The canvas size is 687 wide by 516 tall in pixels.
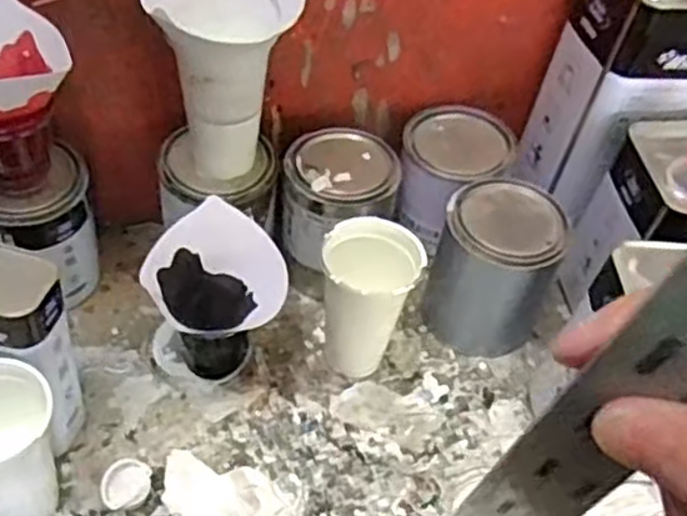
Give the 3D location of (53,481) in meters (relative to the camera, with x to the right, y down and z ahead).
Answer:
(-0.228, 0.175, 0.610)

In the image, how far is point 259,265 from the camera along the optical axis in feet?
2.23

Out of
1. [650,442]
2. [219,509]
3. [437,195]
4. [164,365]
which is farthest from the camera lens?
[437,195]

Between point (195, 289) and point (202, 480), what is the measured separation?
6.34 inches

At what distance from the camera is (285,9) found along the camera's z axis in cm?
63.5

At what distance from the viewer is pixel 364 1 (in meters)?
0.72

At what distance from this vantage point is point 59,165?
27.53 inches

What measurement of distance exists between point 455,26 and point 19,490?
0.55 meters

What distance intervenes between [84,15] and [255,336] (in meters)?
0.32

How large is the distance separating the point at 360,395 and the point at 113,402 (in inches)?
8.62

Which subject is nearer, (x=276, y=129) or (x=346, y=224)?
(x=346, y=224)

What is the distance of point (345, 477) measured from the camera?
0.66 metres

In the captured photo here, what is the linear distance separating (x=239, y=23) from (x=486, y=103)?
298mm

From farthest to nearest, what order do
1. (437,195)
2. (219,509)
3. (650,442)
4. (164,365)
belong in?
(437,195) → (164,365) → (219,509) → (650,442)

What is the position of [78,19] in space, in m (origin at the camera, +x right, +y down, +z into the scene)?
(-0.220, -0.197, 0.660)

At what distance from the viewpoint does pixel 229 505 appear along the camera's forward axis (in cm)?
61.2

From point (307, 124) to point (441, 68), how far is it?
0.454 feet

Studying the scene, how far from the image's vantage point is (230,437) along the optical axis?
2.220 feet

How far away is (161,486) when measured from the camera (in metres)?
0.64

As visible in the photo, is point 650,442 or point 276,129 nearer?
point 650,442

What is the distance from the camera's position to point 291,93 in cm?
76.5

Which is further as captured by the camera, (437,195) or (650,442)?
(437,195)

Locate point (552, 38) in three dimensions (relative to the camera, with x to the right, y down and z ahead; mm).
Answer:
(195, -206, 782)
